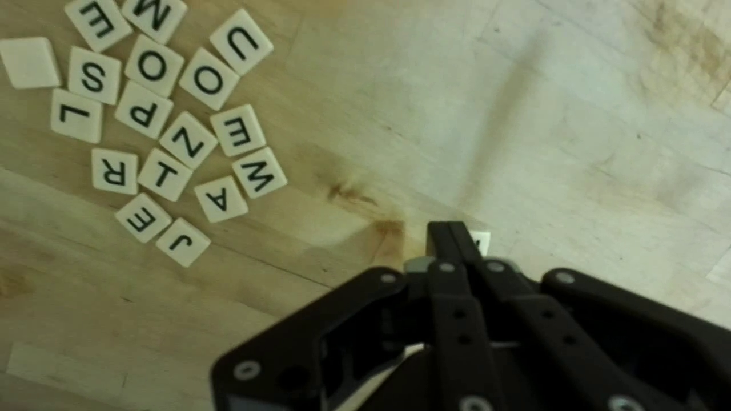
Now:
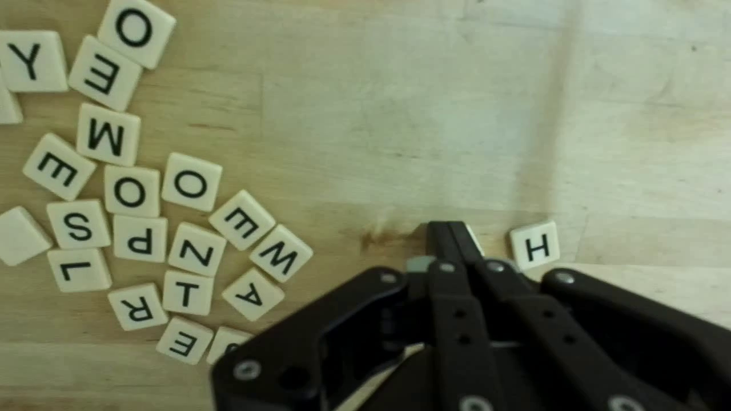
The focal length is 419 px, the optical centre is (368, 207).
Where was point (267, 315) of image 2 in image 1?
[226, 222]
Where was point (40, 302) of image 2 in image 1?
[26, 132]
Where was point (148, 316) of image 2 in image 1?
[121, 182]
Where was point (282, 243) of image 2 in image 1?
[264, 163]
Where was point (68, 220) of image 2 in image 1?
[87, 68]
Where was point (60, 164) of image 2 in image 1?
[101, 16]
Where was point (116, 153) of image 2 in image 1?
[155, 27]
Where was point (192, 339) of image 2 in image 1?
[151, 218]
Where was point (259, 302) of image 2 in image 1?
[224, 208]
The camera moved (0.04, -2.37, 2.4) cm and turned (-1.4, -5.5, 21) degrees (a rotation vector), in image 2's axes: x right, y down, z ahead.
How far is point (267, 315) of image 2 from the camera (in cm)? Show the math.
Same point in image 1: (226, 222)
Lens distortion: small
Without the rotation = (226, 222) rotated by (1.4, 5.5, -21) degrees = (281, 253)
Disparity in y = 253 - 315 = -62 px
Pixels from centre = 253 - 207 = 46 px
Depth = (focal length · move down - pixels from centre · move ahead) / disparity = (419 · (-2.37) - 46 · 2.4) / (-62) = (-993.03 - 110.4) / (-62) = -1103.43 / (-62) = 17.8 cm
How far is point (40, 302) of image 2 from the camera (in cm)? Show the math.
Same point in image 1: (26, 132)
Lens distortion: small
Without the rotation = (26, 132) rotated by (1.4, 5.5, -21) degrees = (82, 239)
Disparity in y = 239 - 302 = -63 px
Pixels from centre = 239 - 207 = 32 px
Depth = (focal length · move down - pixels from centre · move ahead) / disparity = (419 · (-2.37) - 32 · 2.4) / (-63) = (-993.03 - 76.8) / (-63) = -1069.83 / (-63) = 17.0 cm
